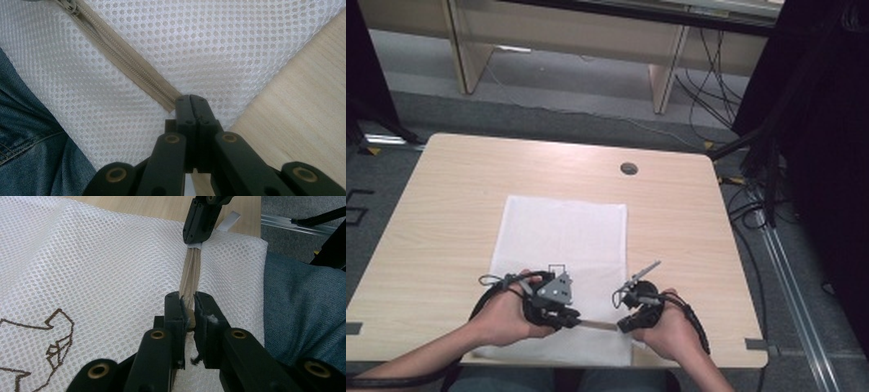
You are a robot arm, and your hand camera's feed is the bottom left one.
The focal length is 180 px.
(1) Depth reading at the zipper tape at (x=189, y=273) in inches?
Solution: about 6.5 inches
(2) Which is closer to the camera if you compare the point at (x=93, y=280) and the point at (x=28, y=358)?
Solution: the point at (x=28, y=358)
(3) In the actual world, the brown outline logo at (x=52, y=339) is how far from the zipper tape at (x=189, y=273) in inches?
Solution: about 4.9 inches
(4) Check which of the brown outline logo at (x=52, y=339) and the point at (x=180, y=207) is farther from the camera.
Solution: the point at (x=180, y=207)
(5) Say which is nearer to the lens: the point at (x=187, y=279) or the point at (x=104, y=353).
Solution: the point at (x=104, y=353)
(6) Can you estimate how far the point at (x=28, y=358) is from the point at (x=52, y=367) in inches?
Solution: about 0.8 inches
